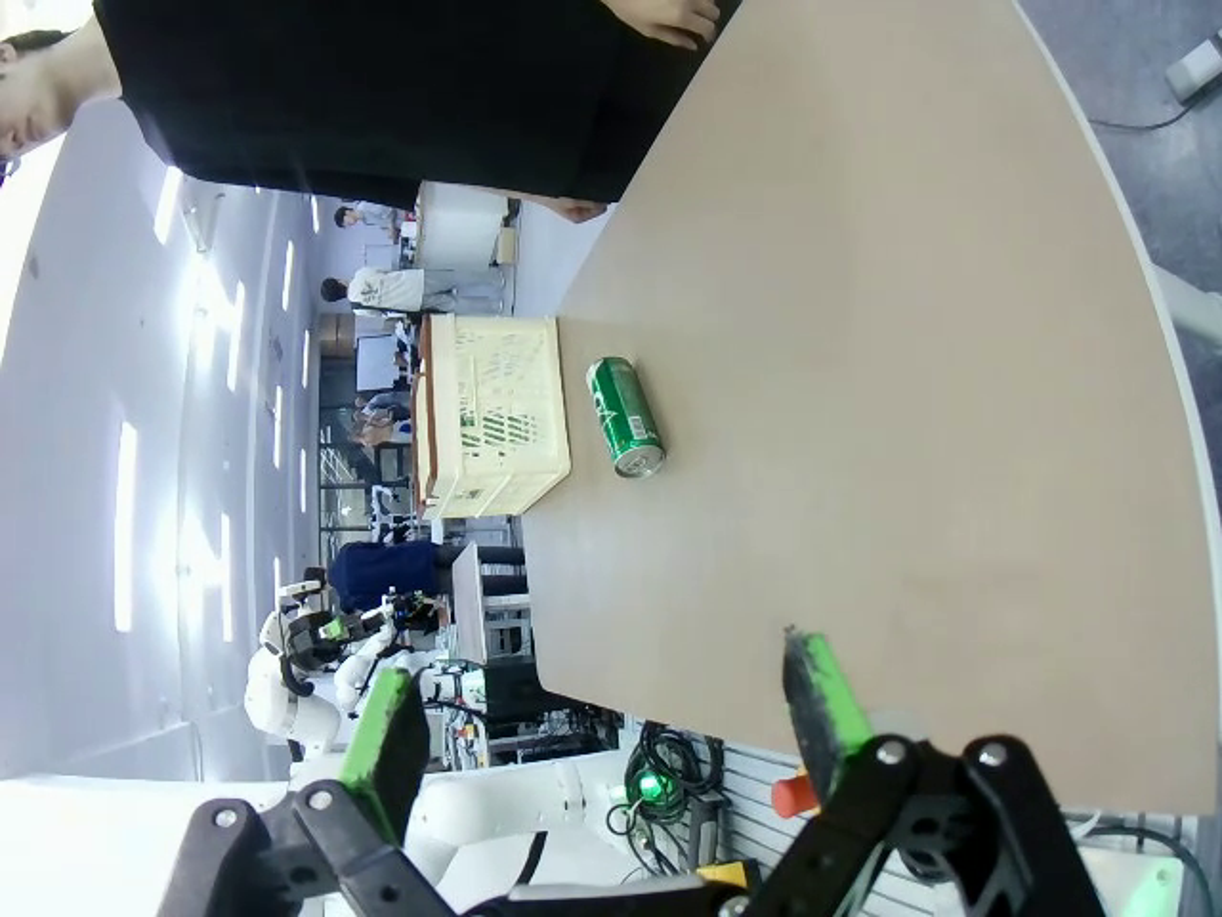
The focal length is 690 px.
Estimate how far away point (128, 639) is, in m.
2.938
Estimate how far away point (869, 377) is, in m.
0.409
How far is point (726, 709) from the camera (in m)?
0.577
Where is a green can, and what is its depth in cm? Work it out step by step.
Position in the image: (625, 413)
Edge pixels: (605, 359), (645, 476)
Size in pixels = sqrt((645 - 605)^2 + (476 - 359)^2) = 124 px
Actual size ≈ 12.9 cm
Distance from the camera = focal length * actual size / size in pixels = 690 * 12.9 / 124 = 71.8 cm
